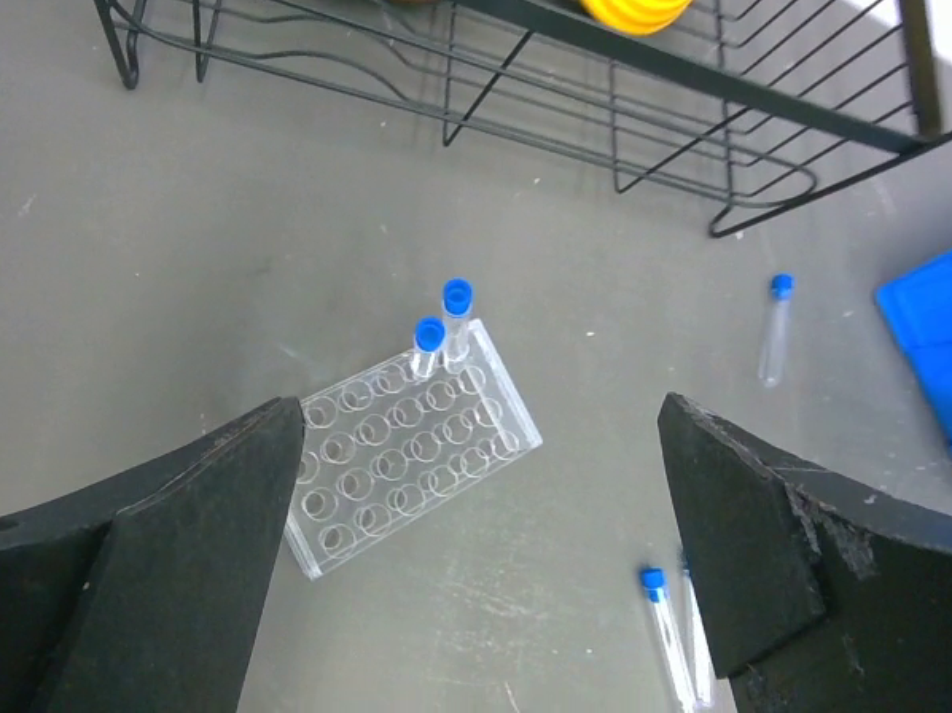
Question: Horizontally in the camera view, the space between the small vial at [429, 335] and the blue-capped test tube at [655, 584] lies on which side of the small vial at [429, 335], right or left?
Answer: right

Question: Which arrow key, right or left, moves a cursor on this image from the blue-capped test tube at [655, 584] toward the small vial at [429, 335]?
Answer: left

